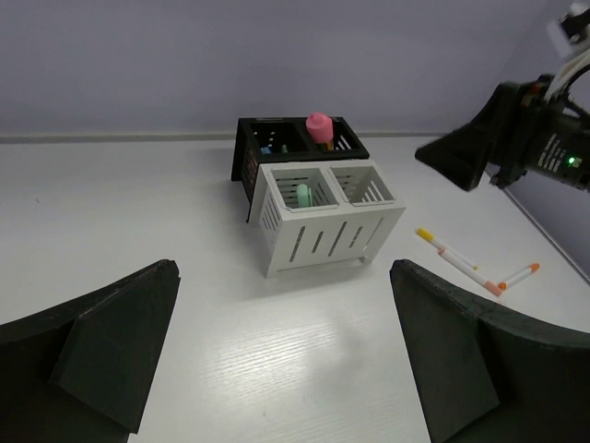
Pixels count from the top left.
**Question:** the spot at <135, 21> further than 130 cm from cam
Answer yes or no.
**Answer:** No

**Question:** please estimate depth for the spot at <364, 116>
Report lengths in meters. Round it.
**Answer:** 0.85

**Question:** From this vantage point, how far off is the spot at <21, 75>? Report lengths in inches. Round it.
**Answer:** 22

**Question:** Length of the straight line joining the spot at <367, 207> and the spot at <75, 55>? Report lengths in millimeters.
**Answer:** 514

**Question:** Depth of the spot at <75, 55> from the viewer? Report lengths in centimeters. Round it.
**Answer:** 56

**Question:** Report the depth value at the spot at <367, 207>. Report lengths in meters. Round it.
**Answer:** 0.49

